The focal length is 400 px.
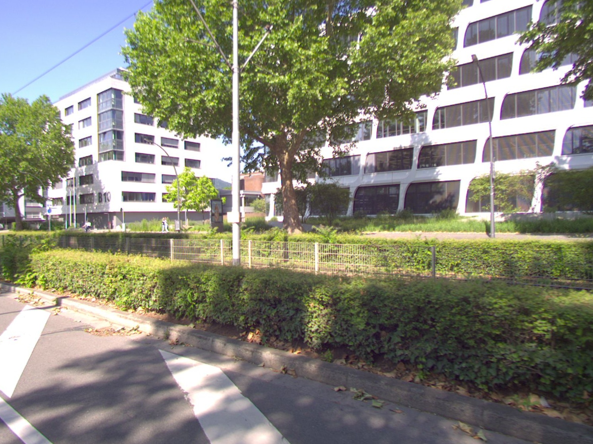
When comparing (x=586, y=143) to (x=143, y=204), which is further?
(x=143, y=204)

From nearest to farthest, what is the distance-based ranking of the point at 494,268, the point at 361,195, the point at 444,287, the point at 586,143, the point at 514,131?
the point at 444,287 → the point at 494,268 → the point at 586,143 → the point at 514,131 → the point at 361,195

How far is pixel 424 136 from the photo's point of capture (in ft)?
133

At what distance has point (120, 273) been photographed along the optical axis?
21.1 feet

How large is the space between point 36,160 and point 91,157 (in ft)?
43.5

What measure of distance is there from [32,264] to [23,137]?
2207 inches

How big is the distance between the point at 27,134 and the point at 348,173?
4482cm

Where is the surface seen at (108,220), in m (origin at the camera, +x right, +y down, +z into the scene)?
(-30.75, -0.30, 62.80)

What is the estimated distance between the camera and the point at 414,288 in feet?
27.9

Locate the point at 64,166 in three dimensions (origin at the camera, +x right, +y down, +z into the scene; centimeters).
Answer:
(-3383, -792, 5547)

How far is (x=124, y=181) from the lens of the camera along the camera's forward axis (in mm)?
69512

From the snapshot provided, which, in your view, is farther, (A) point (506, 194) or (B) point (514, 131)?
(B) point (514, 131)

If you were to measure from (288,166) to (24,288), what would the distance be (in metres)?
20.3

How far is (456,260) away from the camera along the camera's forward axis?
10278 millimetres

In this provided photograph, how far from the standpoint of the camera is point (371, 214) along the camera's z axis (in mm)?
44270

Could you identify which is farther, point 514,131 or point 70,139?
point 70,139

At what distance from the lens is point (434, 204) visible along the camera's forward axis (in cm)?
4038

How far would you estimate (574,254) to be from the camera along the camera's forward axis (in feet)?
29.4

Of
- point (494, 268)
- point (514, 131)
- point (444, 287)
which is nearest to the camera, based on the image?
point (444, 287)

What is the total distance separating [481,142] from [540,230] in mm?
16548

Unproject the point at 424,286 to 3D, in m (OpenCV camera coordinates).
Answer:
(2.55, 1.26, 8.29)

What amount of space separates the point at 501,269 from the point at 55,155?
2425 inches

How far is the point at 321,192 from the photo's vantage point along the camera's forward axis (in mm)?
32623
